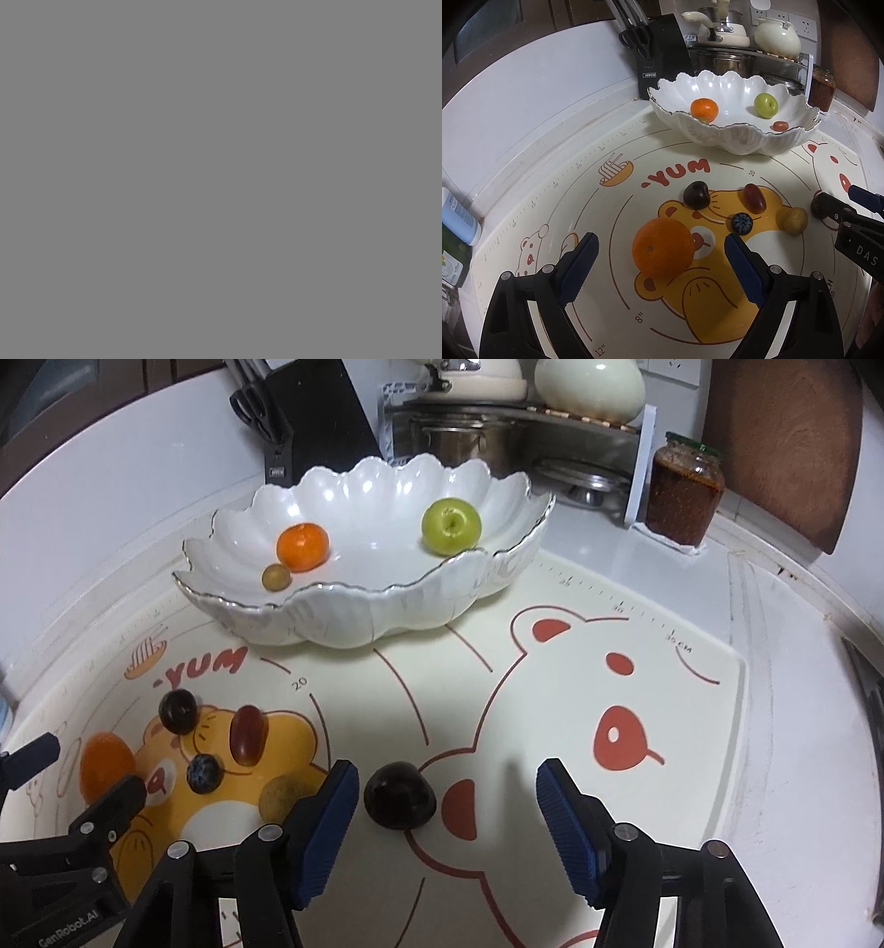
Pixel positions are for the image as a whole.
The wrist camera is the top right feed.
the dark cherry near (696,194) width estimate:
2.6 cm
distance from camera to the cherry tomato near (780,126):
21.7 cm
the black knife block near (660,55)/the green fruit near (766,105) farther from lens:
The black knife block
straight-line distance the green fruit near (766,105) to the red grape near (754,198):
20.2 cm
